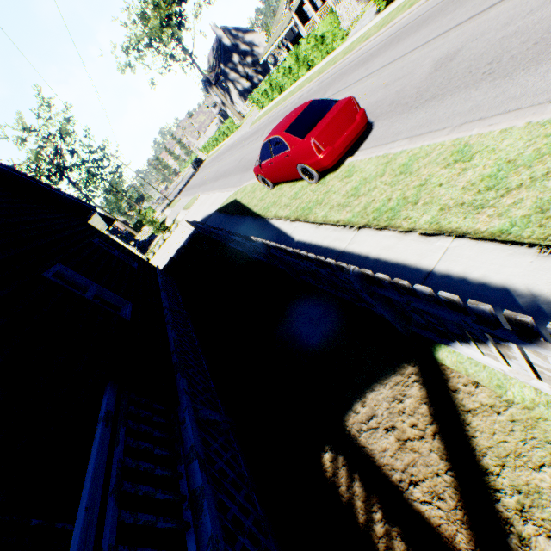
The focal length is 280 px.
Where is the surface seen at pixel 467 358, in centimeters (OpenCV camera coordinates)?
(183, 80, 264)

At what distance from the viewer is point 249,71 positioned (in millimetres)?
49438

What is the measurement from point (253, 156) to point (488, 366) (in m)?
17.9

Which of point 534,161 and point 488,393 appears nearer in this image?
point 488,393

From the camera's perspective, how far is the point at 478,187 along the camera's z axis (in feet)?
12.1

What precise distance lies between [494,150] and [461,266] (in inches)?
78.4

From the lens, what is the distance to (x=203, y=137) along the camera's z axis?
256 feet

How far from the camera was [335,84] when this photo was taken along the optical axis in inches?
528

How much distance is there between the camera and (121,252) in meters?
10.5

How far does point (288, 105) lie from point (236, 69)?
38.8m

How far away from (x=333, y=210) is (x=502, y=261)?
3.61 m

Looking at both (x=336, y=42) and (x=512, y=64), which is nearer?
(x=512, y=64)

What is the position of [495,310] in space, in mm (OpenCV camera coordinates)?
(2152, 341, 2695)

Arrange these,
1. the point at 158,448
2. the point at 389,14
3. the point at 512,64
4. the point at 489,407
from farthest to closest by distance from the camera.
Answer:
the point at 389,14, the point at 512,64, the point at 158,448, the point at 489,407

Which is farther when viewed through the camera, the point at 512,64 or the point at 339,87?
the point at 339,87

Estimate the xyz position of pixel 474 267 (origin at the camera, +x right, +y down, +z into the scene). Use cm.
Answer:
(224, -9, 309)

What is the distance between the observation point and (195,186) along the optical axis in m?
35.1

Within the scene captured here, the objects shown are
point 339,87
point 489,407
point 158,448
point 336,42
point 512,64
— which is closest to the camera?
point 489,407

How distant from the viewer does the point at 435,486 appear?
2332mm

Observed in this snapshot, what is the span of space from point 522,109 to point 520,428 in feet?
14.7

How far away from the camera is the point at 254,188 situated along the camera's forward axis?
12.3 m

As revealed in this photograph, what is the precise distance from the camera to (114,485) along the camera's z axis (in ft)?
7.59

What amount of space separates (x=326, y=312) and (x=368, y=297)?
67.7 inches
